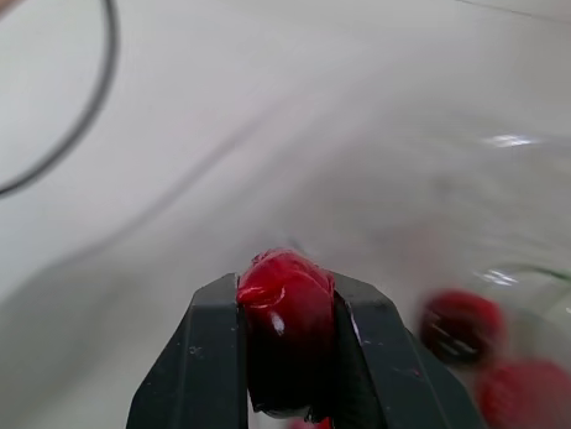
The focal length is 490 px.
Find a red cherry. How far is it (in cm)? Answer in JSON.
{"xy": [287, 304], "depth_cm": 7.8}
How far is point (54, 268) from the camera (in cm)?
30.0
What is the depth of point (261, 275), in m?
0.082
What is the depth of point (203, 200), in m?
0.285
